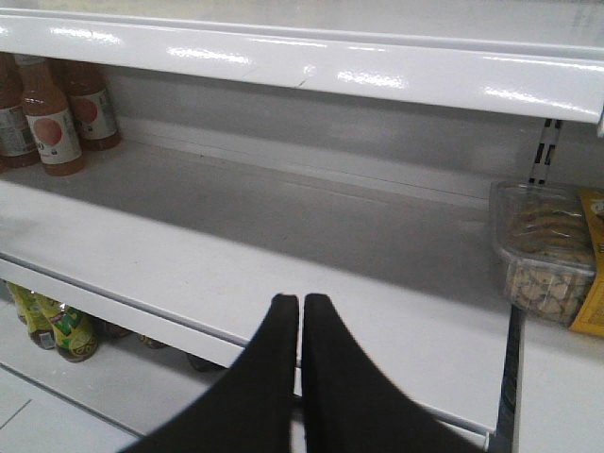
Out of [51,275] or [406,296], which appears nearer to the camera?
[406,296]

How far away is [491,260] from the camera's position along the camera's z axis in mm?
563

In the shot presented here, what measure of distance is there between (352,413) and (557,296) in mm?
443

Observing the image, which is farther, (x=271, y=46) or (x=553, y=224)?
(x=553, y=224)

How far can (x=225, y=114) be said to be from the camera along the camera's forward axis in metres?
0.780

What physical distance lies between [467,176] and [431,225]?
3.33 inches

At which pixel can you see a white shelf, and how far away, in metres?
(236, 246), 0.602 metres

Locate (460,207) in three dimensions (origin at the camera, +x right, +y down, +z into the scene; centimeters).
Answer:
(21.8, -0.6, 66.4)

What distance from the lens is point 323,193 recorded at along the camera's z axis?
2.326 ft

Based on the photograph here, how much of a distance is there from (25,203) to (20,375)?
32.5 centimetres

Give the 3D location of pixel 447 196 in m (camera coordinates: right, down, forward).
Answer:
(0.202, -0.021, 0.667)

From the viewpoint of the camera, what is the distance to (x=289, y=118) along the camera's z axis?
72.2cm

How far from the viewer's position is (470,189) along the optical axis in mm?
649

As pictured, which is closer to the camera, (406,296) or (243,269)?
(406,296)

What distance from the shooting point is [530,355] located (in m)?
0.443

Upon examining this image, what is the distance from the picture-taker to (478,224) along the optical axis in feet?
2.059

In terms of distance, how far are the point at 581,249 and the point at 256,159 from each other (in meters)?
0.508

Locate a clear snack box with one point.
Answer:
(545, 254)

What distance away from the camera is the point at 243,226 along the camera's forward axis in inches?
25.25
